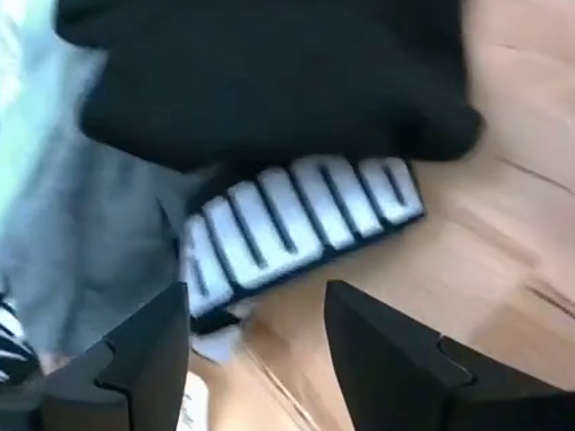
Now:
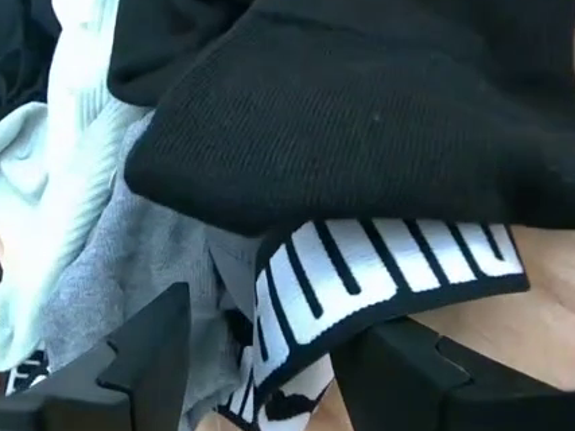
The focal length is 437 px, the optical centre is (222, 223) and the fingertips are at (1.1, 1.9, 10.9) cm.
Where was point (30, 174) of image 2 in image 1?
out of view
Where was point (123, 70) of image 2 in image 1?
[71, 12]
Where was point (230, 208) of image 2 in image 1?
[170, 149]
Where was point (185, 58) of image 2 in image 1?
[130, 1]
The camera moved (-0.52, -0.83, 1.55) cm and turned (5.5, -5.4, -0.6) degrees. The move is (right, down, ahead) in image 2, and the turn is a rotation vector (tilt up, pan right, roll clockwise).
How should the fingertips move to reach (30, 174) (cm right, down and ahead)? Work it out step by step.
Same point in image 1: out of view, so can't triangulate
Depth ≈ 30.1 cm
Right of the camera = (x - centre x) * depth / focal length = (30 - 222) * 30.1 / 437 = -13.2 cm
Down from the camera = (y - centre y) * depth / focal length = (174 - 223) * 30.1 / 437 = -3.4 cm
From the fingertips = (right, down, depth) - fingertips = (-13.2, -3.4, 30.1) - (1.1, 1.9, 10.9) = (-14.3, -5.3, 19.2) cm
Between the fingers? no
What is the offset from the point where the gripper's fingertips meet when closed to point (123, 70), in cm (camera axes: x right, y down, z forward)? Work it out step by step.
Same point in image 1: (71, 12)
Lens distortion: small
Corrected for the turn = (71, 12) rotated by (-5.5, 5.4, 0.6) degrees = (123, 65)
Disparity in y = 65 - 70 = -5 px, too small to triangulate
Depth ≈ 17.9 cm
Right of the camera = (x - centre x) * depth / focal length = (123 - 222) * 17.9 / 437 = -4.1 cm
Down from the camera = (y - centre y) * depth / focal length = (70 - 223) * 17.9 / 437 = -6.3 cm
From the fingertips = (right, down, depth) - fingertips = (-4.1, -6.3, 17.9) - (1.1, 1.9, 10.9) = (-5.2, -8.2, 7.0) cm
Between the fingers? no
